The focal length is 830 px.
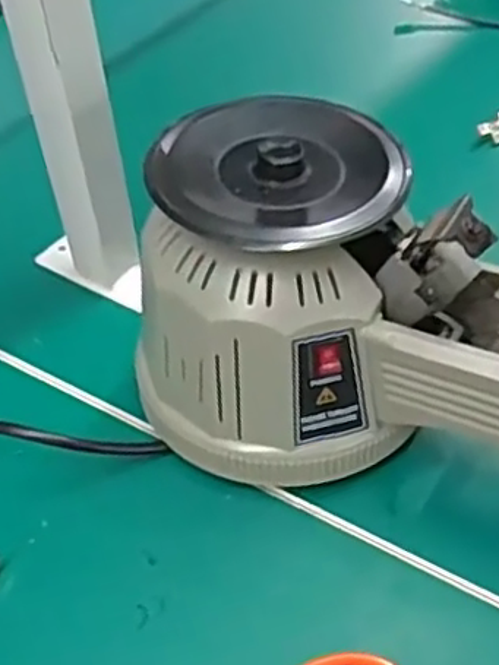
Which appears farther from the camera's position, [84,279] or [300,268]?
[84,279]

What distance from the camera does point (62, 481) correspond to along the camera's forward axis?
45.3 cm

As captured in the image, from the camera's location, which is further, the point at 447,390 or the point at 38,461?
the point at 38,461

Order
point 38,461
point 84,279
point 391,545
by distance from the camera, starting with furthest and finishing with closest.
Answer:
point 84,279, point 38,461, point 391,545

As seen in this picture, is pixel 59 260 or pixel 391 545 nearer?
pixel 391 545

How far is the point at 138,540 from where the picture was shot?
421 mm

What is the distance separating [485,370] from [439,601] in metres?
0.115

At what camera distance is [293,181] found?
396 millimetres

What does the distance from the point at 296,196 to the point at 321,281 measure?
42mm

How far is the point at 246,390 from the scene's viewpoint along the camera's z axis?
401mm

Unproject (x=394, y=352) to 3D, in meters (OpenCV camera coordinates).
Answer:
(0.067, 0.009, 0.382)

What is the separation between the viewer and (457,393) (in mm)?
379

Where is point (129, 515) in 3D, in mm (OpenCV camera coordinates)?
(-62, 94, 431)

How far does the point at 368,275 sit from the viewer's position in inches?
15.10

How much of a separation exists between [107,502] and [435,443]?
180mm

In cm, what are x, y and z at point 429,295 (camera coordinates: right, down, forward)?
(8.1, -1.6, 37.6)

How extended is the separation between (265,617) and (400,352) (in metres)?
0.143

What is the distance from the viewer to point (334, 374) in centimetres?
39.1

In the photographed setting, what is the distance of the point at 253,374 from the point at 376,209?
0.306 feet

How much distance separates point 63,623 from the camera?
0.391 m

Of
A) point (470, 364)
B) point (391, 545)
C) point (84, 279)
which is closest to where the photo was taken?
point (470, 364)

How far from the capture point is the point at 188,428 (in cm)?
43.6

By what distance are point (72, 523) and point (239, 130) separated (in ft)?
0.691
